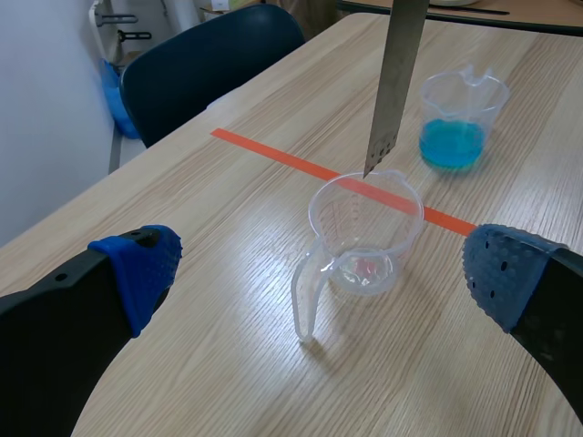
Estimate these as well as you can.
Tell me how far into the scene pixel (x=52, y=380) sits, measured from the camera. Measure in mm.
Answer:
69 millimetres
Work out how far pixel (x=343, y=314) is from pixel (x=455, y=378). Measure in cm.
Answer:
10.2 centimetres
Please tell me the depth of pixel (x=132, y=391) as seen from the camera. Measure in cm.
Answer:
30.4 centimetres
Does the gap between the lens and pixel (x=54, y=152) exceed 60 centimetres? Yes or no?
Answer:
yes
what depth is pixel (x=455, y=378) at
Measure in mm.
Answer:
280 millimetres
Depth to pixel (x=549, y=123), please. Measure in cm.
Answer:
47.9 centimetres
